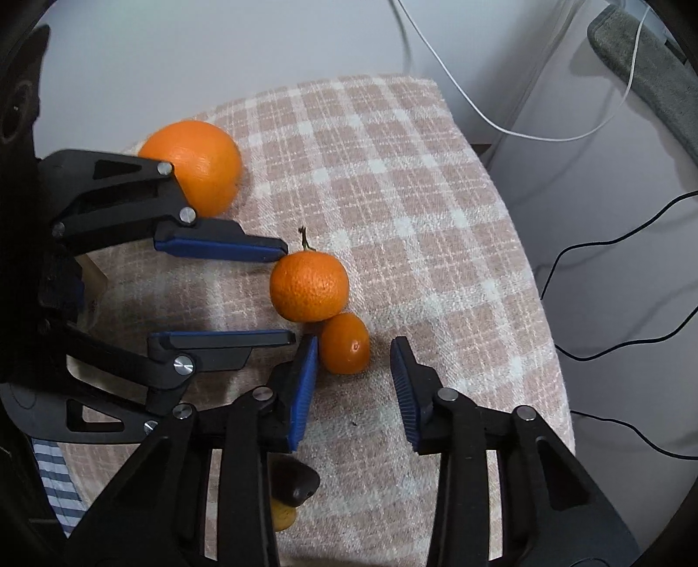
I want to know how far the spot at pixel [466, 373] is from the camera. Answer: Somewhere near 0.126 m.
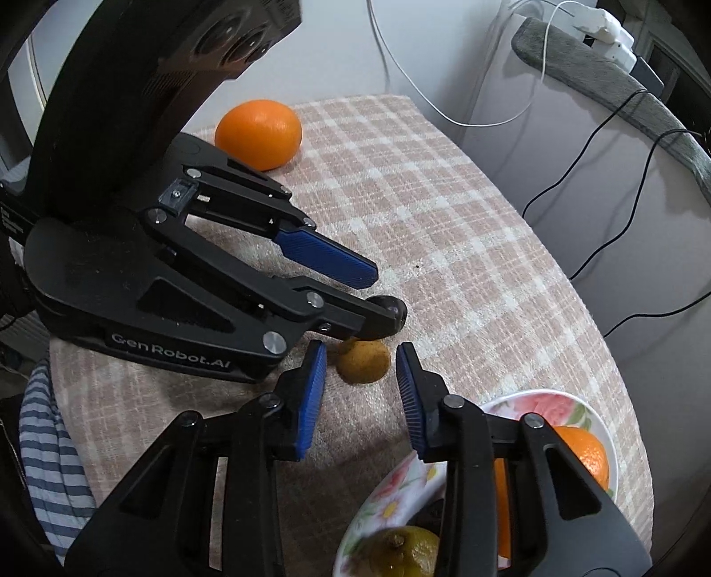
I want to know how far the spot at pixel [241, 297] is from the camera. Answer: Somewhere near 0.081 m.
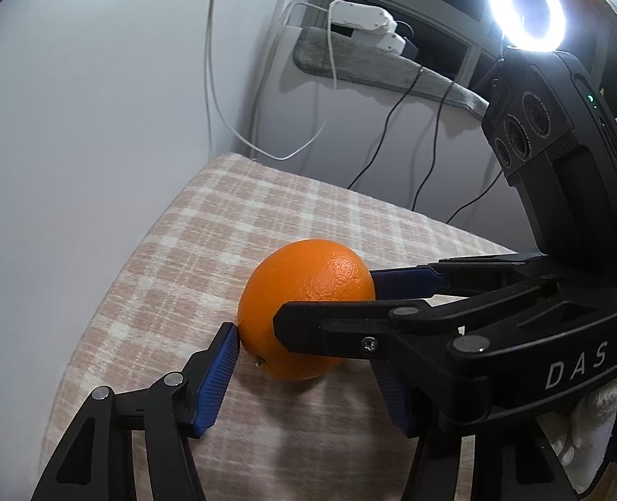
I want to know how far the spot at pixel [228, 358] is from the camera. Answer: Somewhere near 0.097 m.
